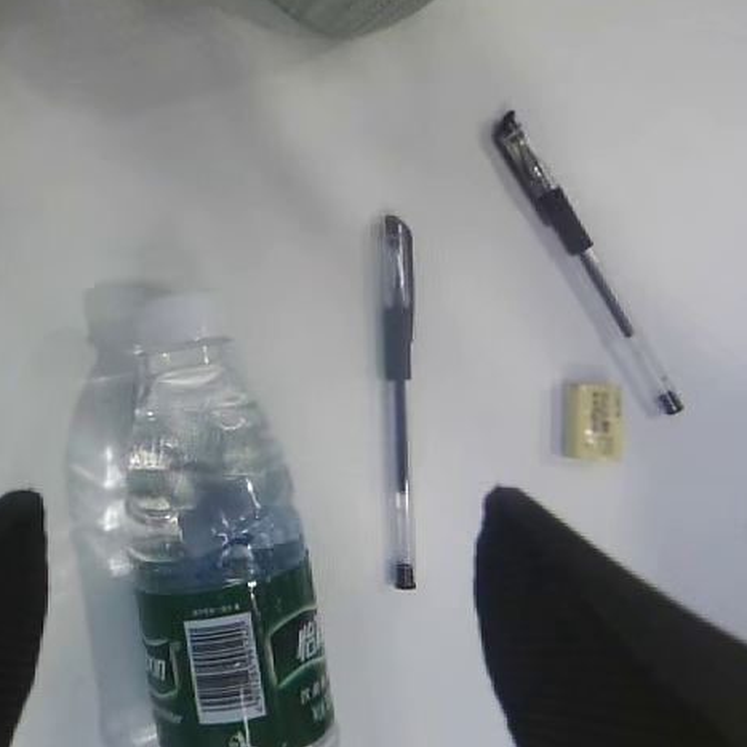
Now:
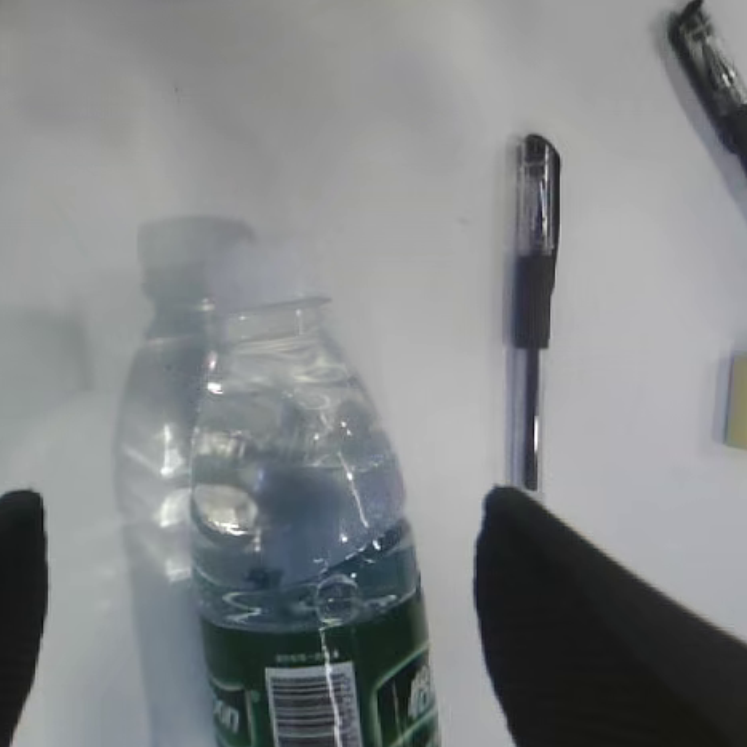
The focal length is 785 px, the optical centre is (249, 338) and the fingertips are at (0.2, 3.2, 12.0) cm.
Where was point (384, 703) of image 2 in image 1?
[277, 646]
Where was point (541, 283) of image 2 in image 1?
[402, 329]
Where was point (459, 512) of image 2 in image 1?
[347, 513]
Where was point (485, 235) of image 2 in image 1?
[357, 294]
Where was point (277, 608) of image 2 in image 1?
[192, 574]
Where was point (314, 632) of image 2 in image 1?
[220, 590]
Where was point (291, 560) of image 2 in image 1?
[203, 537]
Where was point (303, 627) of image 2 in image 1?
[212, 587]
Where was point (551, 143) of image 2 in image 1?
[402, 221]
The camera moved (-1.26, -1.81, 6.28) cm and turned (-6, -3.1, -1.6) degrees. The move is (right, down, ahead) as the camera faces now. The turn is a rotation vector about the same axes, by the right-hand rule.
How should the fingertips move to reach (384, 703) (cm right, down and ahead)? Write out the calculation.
In image 1: (277, 646)
Lens distortion: small
Corrected for the turn = (277, 646) rotated by (6, 3.1, 1.6) degrees = (311, 557)
Shift in y = 557 - 703 = -146 px
Pixels from centre = 557 - 338 = 219 px
Depth = (focal length × move down - pixels from centre × move ahead) / shift = (785 × (-1.81) - 219 × 6.28) / (-146) = (-1420.85 - 1375.32) / (-146) = -2796.17 / (-146) = 19.2 cm
Right of the camera = (x - centre x) × depth / focal length = (384 - 249) × 19.2 / 785 = 3.3 cm
Down from the camera = (y - centre y) × depth / focal length = (703 - 338) × 19.2 / 785 = 8.9 cm
Offset = (right, down, depth) - fingertips = (3.3, 8.9, 19.2) - (0.2, 3.2, 12.0) = (3.1, 5.7, 7.2) cm
Would the fingertips close on that exact spot? no
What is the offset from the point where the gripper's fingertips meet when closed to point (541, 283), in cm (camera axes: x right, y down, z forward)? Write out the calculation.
In image 1: (402, 329)
Lens distortion: small
Corrected for the turn = (402, 329) rotated by (6, 3.1, 1.6) degrees = (449, 251)
Shift in x = 449 - 541 = -92 px
Pixels from centre = 449 - 249 = 200 px
Depth = (focal length × move right - pixels from centre × move ahead) / shift = (785 × (-1.26) - 200 × 6.28) / (-92) = (-989.1 - 1256) / (-92) = -2245.1 / (-92) = 24.4 cm
Right of the camera = (x - centre x) × depth / focal length = (541 - 249) × 24.4 / 785 = 9.1 cm
Down from the camera = (y - centre y) × depth / focal length = (283 - 338) × 24.4 / 785 = -1.7 cm
Offset = (right, down, depth) - fingertips = (9.1, -1.7, 24.4) - (0.2, 3.2, 12.0) = (8.9, -4.9, 12.4) cm
Would the fingertips close on that exact spot? no
